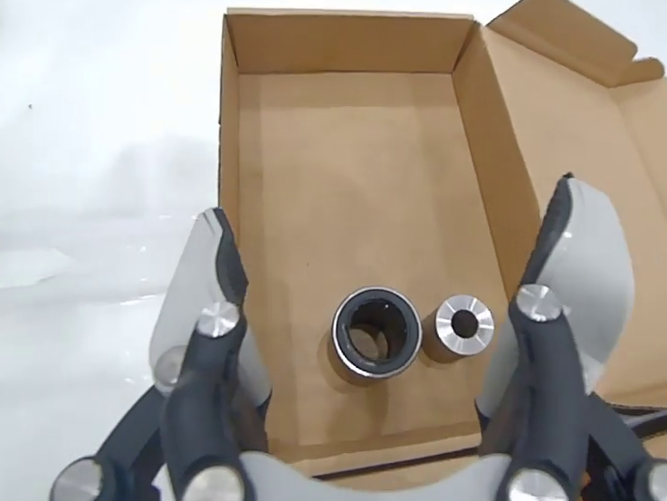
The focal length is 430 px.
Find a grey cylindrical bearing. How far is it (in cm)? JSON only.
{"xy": [376, 315], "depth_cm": 27.5}
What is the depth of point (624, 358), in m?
0.280
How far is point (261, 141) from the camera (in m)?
0.365
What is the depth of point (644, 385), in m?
0.283
